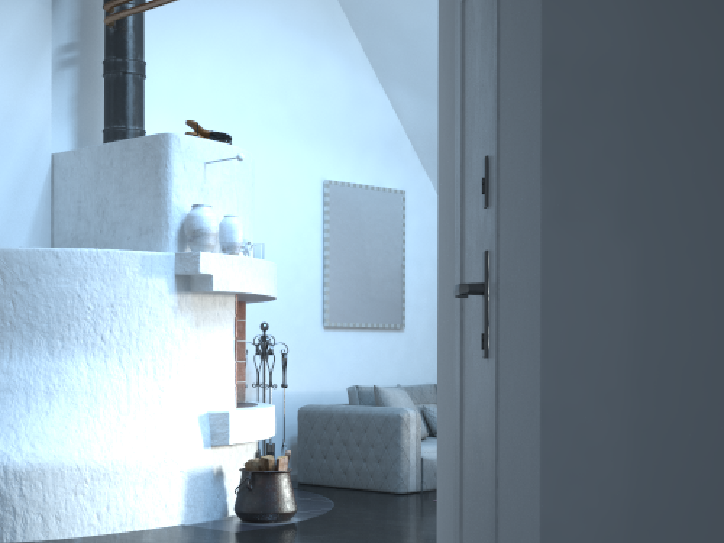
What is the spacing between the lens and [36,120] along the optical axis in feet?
27.3

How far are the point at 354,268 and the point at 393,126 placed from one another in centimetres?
134

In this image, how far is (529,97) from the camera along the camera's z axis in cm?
203

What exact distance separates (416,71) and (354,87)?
528mm

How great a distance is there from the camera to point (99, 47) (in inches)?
351

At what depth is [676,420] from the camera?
5.65 feet

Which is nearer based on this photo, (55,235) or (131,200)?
(131,200)

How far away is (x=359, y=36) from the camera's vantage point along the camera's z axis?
10.8 m

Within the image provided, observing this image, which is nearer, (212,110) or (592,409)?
(592,409)

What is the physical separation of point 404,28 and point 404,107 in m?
0.79

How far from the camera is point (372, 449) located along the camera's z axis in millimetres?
9254

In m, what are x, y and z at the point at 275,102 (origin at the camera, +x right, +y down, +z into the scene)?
(-0.68, -1.32, 10.13)

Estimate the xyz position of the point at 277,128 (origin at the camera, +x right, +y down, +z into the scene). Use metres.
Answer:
(-0.67, -1.12, 10.13)

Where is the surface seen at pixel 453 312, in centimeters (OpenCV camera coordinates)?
(25, 11, 354)

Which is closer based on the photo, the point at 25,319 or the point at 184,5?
the point at 25,319

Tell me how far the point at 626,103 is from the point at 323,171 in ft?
28.6

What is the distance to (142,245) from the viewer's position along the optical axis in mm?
7695

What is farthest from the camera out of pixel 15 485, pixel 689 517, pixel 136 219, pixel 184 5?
pixel 184 5

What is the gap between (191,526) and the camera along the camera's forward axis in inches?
287

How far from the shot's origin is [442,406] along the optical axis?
3.88 meters

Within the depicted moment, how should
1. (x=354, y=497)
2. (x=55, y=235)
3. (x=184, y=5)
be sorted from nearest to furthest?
(x=55, y=235)
(x=354, y=497)
(x=184, y=5)

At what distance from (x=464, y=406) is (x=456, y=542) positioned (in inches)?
14.6

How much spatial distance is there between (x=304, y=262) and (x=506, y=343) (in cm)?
801
